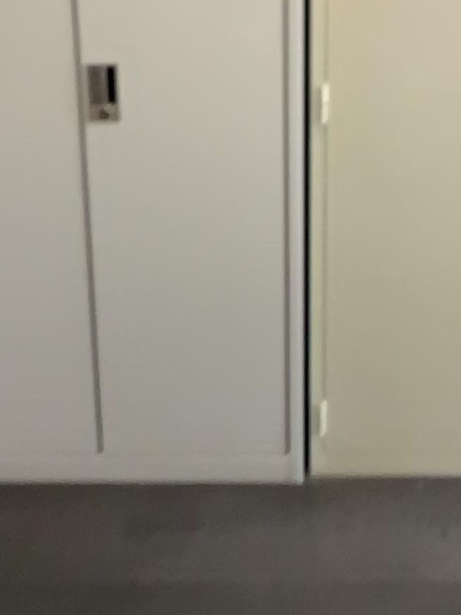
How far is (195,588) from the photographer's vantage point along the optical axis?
2.51 m

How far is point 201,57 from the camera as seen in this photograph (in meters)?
2.50

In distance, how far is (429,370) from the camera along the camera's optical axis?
282 cm

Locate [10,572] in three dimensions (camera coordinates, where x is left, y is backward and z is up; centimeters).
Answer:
(47, -256, -56)

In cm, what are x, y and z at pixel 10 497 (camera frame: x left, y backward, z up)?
(53, -284, -45)

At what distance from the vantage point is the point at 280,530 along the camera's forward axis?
107 inches

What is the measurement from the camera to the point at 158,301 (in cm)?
275

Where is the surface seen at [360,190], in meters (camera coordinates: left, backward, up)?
(-0.30, -2.64, 0.27)

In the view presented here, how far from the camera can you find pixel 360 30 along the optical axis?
8.17ft

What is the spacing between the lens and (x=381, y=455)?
9.55 feet

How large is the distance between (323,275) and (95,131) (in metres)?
0.64

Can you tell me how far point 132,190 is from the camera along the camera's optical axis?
2.64 meters

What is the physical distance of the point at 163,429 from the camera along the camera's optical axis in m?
2.89
